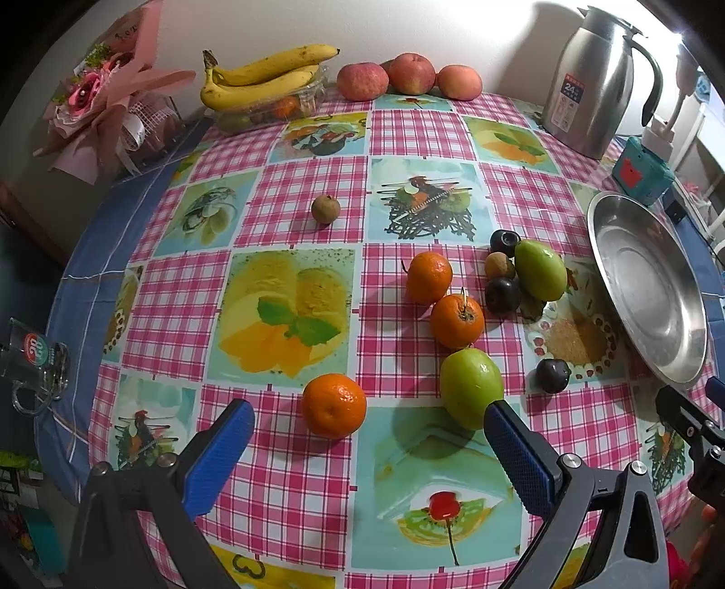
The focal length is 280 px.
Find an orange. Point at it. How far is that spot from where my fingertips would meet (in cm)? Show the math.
Where the fingertips would meet: at (366, 391), depth ~ 13.1 cm
Orange: at (333, 401), depth ~ 14.9 cm
Forward = object depth - fingertip depth = 14.9 - 13.1 = 1.8 cm
Right of the fingertips ~ -1.8 cm
Down from the fingertips ~ 1.1 cm
Distance = sqrt(forward**2 + right**2 + down**2) = sqrt(1.8**2 + (-1.8)**2 + 1.1**2) = 2.8 cm
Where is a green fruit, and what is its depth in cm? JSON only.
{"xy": [471, 383], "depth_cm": 14.5}
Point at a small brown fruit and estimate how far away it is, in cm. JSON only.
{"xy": [326, 207], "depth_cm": 21.8}
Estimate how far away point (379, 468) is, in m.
0.159
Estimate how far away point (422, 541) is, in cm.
13.4
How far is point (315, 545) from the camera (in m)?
0.135
